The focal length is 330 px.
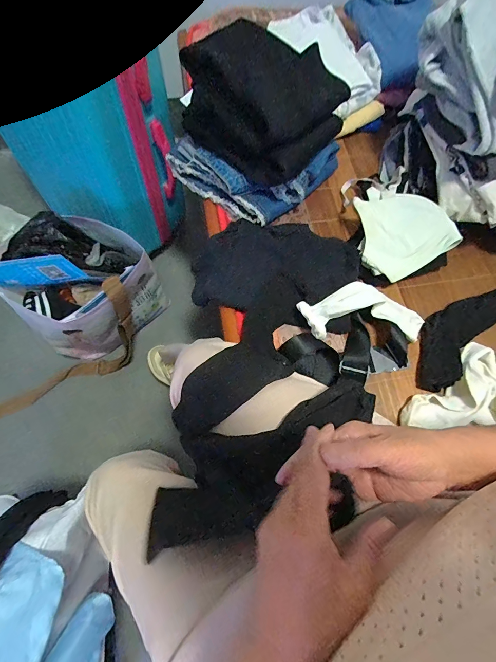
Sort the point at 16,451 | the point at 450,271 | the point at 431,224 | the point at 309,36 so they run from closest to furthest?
the point at 431,224 → the point at 450,271 → the point at 309,36 → the point at 16,451

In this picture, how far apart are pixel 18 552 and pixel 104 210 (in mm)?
721

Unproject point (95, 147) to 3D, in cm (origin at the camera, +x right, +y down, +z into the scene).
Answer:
(-33.7, -40.6, 73.1)

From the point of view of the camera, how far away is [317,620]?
20.6cm

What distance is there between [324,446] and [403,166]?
0.613 m

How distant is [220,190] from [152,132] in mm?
275

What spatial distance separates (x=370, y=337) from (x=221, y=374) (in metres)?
0.254

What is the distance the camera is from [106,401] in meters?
0.958

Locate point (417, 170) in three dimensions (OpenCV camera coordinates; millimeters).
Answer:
(315, -297, 614)

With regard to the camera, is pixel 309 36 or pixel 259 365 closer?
pixel 259 365

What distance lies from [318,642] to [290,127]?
63.0 cm

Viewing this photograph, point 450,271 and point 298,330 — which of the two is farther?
point 450,271

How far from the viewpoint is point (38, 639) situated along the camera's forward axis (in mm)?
377

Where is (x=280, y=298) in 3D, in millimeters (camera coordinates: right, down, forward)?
(56, -55, 565)

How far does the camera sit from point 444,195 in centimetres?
57.6

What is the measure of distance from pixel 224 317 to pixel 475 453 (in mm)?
391

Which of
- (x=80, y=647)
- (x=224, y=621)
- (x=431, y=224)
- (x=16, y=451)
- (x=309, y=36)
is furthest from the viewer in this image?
(x=16, y=451)

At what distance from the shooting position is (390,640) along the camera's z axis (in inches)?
7.37

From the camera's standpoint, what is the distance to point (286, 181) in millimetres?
580

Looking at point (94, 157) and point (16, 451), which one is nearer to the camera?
point (94, 157)

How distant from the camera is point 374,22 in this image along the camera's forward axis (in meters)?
0.717

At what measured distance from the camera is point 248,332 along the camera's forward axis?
1.794 ft

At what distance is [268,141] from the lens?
550 millimetres
